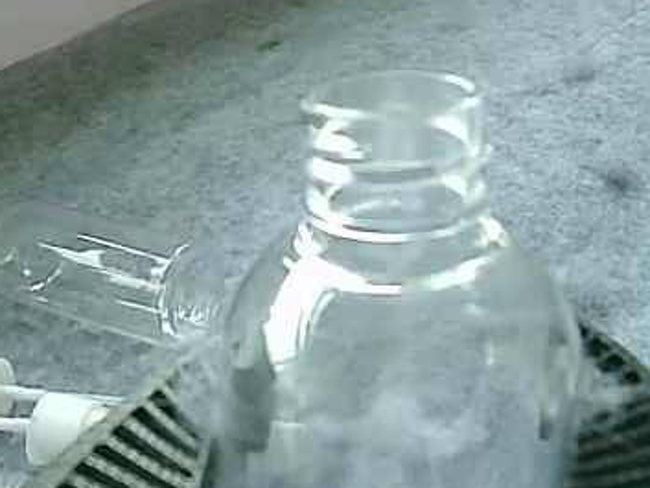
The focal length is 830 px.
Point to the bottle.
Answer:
(396, 330)

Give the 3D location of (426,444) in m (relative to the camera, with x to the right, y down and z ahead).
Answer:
(0.013, 0.025, 0.106)

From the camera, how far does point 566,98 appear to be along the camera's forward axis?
1.511ft

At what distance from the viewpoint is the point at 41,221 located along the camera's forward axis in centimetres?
39.3

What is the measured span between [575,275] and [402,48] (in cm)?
24.5

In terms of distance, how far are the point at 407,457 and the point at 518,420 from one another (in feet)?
0.049

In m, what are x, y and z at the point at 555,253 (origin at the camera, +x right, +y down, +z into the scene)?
(0.096, 0.004, 0.348)

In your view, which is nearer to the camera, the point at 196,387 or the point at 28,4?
the point at 196,387

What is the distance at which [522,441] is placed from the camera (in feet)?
0.352

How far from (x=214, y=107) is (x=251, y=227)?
0.420 ft

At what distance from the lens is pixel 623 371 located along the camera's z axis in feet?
0.362

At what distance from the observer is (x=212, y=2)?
24.46 inches

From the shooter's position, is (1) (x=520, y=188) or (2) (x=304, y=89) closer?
(1) (x=520, y=188)

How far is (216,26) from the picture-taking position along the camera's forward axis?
0.580 metres

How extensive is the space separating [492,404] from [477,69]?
418mm

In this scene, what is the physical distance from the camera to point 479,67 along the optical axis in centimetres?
50.2

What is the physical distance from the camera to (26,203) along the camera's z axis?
0.408 meters

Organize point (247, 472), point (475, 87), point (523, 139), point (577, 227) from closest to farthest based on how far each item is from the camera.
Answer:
point (247, 472) → point (577, 227) → point (523, 139) → point (475, 87)
